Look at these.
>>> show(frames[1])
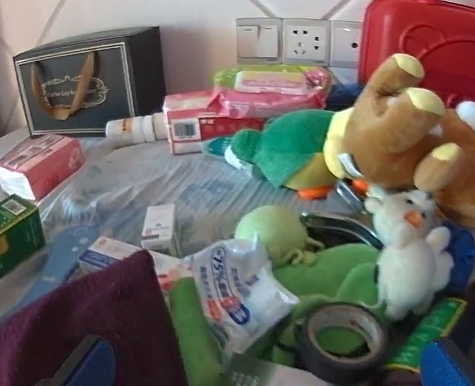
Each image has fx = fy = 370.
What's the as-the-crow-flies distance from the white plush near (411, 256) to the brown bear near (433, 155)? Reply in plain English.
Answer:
Straight-line distance, the white plush near (411, 256) to the brown bear near (433, 155): 80 mm.
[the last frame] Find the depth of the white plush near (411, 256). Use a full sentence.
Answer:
The white plush near (411, 256) appears at a camera distance of 216 mm.
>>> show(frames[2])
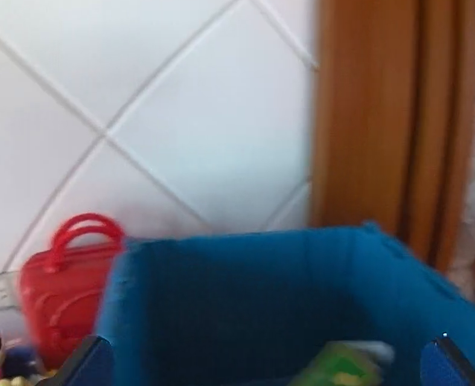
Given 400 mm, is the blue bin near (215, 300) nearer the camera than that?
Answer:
Nope.
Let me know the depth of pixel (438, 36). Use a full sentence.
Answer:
The photo places pixel (438, 36) at a depth of 731 mm.
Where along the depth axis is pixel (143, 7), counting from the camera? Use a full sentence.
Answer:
In camera coordinates, pixel (143, 7) has a depth of 651 mm.
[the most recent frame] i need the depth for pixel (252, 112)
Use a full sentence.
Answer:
The range from the camera to pixel (252, 112) is 796 mm.
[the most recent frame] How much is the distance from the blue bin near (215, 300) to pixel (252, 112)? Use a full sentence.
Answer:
The vector from the blue bin near (215, 300) to pixel (252, 112) has a length of 413 mm.
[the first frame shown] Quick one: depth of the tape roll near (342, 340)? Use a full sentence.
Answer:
In camera coordinates, the tape roll near (342, 340) has a depth of 226 mm.
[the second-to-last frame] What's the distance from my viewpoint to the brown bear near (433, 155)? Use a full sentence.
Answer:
The brown bear near (433, 155) lies at roughly 245 mm from the camera.
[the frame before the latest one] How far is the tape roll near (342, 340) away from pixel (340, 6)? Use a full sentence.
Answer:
Going straight from the tape roll near (342, 340) to pixel (340, 6) covers 561 mm.
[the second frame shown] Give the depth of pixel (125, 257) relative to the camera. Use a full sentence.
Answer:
The z-distance from the camera to pixel (125, 257) is 477 mm.
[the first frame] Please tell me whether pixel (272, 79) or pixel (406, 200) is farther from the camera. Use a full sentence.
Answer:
Of pixel (272, 79) and pixel (406, 200), the more remote from the camera is pixel (272, 79).
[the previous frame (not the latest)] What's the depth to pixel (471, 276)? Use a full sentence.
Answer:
The camera sees pixel (471, 276) at a depth of 260 mm.
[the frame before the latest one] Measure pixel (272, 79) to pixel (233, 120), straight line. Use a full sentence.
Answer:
distance from pixel (272, 79) to pixel (233, 120) is roughly 76 mm
